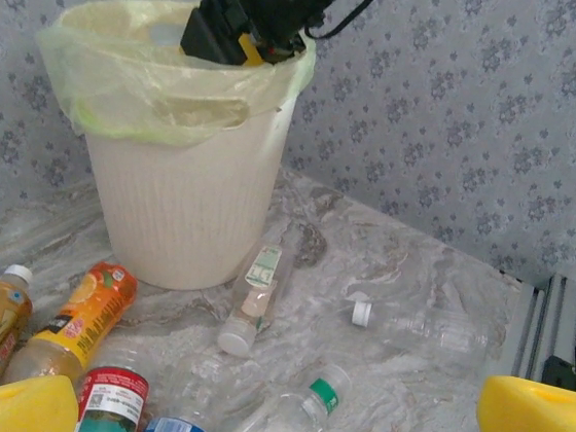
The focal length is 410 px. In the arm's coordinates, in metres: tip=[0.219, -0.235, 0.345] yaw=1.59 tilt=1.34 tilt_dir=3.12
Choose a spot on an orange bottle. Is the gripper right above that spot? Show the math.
Orange bottle: at (85, 320)
Going straight down, the gripper lands: below the image
Gap right in the image ≈ -0.167 m
Gap up in the image ≈ 0.230 m
Image right, in the arm's axes = (cos(yaw), sin(yaw)) = (cos(1.59), sin(1.59)) = (-0.019, 1.000)
Image up, in the arm's axes = (-sin(yaw), cos(yaw)) = (-1.000, -0.019)
Move = gap right · image right + gap up · image up = -0.167 · (-0.019, 1.000) + 0.230 · (-1.000, -0.019) = (-0.227, -0.171) m
Goal = tip + move = (0.219, -0.235) + (-0.227, -0.171) = (-0.008, -0.406) m
Distance to move = √((-0.227)² + (-0.171)²) = 0.284 m
Lined up (within 0.02 m)? 0.284 ≥ 0.02, so no
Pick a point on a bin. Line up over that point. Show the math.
Bin: at (184, 206)
Going straight down, the gripper lands: below the image
Gap right in the image ≈ -0.077 m
Gap up in the image ≈ 0.324 m
Image right, in the arm's axes = (cos(yaw), sin(yaw)) = (cos(1.59), sin(1.59)) = (-0.019, 1.000)
Image up, in the arm's axes = (-sin(yaw), cos(yaw)) = (-1.000, -0.019)
Move = gap right · image right + gap up · image up = -0.077 · (-0.019, 1.000) + 0.324 · (-1.000, -0.019) = (-0.323, -0.083) m
Goal = tip + move = (0.219, -0.235) + (-0.323, -0.083) = (-0.104, -0.318) m
Distance to move = √((-0.323)² + (-0.083)²) = 0.333 m
Lined up already (within 0.02 m)? 0.333 ≥ 0.02, so no
